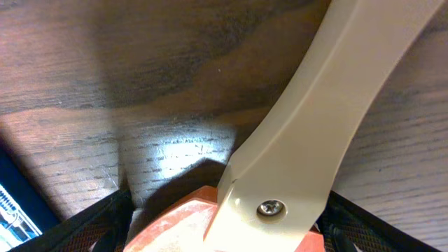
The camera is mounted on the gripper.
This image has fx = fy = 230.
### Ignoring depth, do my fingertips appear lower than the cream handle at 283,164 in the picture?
yes

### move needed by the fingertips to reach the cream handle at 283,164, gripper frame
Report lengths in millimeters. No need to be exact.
right: 20, up: 30, back: 12

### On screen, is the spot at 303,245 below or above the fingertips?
below

